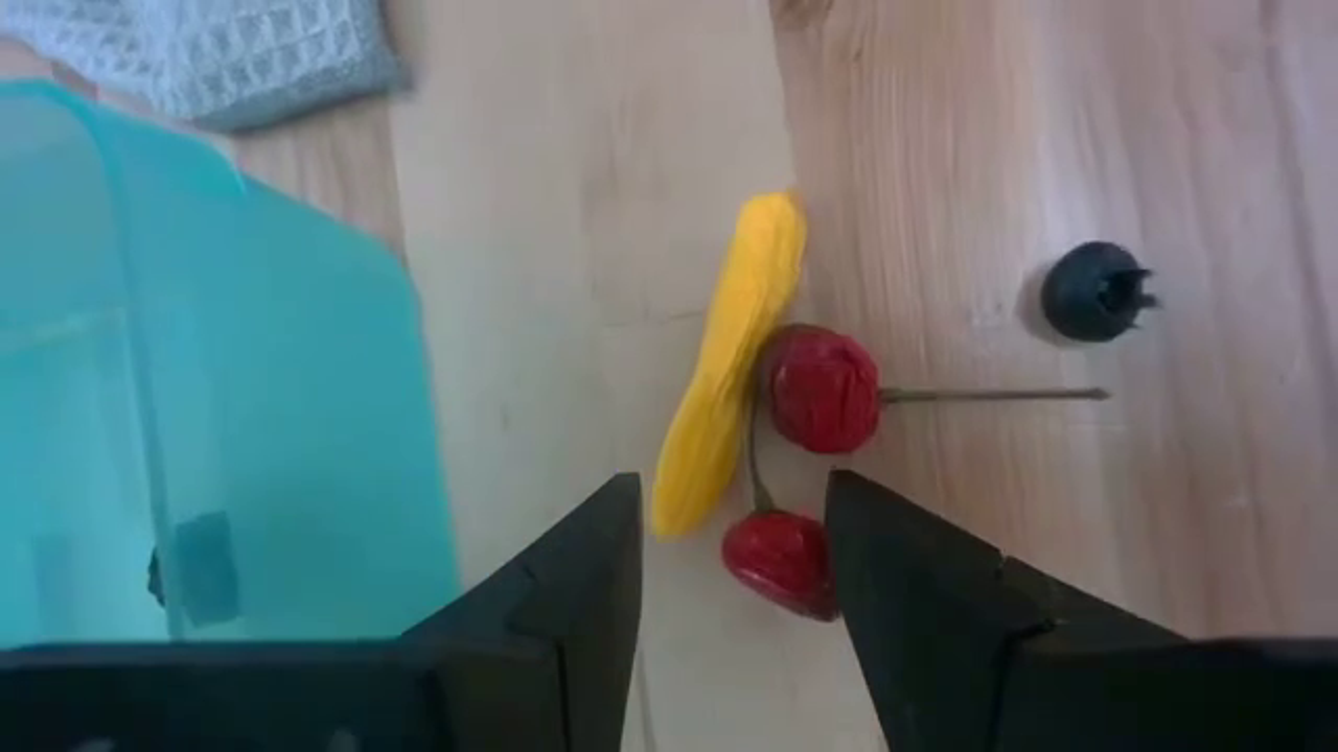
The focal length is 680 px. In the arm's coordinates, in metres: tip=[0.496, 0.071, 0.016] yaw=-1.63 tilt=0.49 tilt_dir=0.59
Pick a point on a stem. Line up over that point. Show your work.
Stem: at (893, 395)
Where the gripper would land: (760, 479)
Offset right in the picture ≈ 0.024 m
Offset up in the picture ≈ 0.016 m
Picture right, in the arm's axes = (cos(yaw), sin(yaw)) = (cos(-1.63), sin(-1.63)) = (-0.059, -0.998)
Picture up, in the arm's axes = (-sin(yaw), cos(yaw)) = (0.998, -0.059)
Move = offset right * picture right + offset up * picture up = 0.024 * (-0.059, -0.998) + 0.016 * (0.998, -0.059) = (0.015, -0.025) m
Target = tip + move = (0.496, 0.071) + (0.015, -0.025) = (0.511, 0.046) m
Distance to move = sqrt(0.015^2 + (-0.025)^2) = 0.029 m
Lined up before moving (within 0.02 m)? 0.029 >= 0.02, so no
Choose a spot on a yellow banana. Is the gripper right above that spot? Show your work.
Yellow banana: at (759, 274)
Where the gripper would land: (760, 479)
Offset right in the picture ≈ 0.002 m
Offset up in the picture ≈ 0.038 m
Picture right, in the arm's axes = (cos(yaw), sin(yaw)) = (cos(-1.63), sin(-1.63)) = (-0.059, -0.998)
Picture up, in the arm's axes = (-sin(yaw), cos(yaw)) = (0.998, -0.059)
Move = offset right * picture right + offset up * picture up = 0.002 * (-0.059, -0.998) + 0.038 * (0.998, -0.059) = (0.038, -0.004) m
Target = tip + move = (0.496, 0.071) + (0.038, -0.004) = (0.534, 0.067) m
Distance to move = sqrt(0.038^2 + (-0.004)^2) = 0.038 m
Lined up (within 0.02 m)? 0.038 >= 0.02, so no
